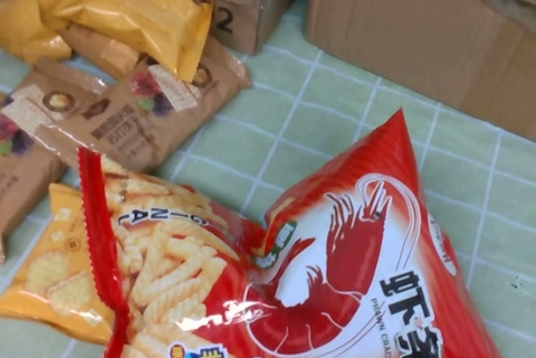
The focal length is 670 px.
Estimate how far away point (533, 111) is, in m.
0.48
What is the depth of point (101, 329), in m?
0.35
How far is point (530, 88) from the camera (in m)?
0.47
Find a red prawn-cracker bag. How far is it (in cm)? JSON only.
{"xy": [257, 331], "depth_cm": 29.7}
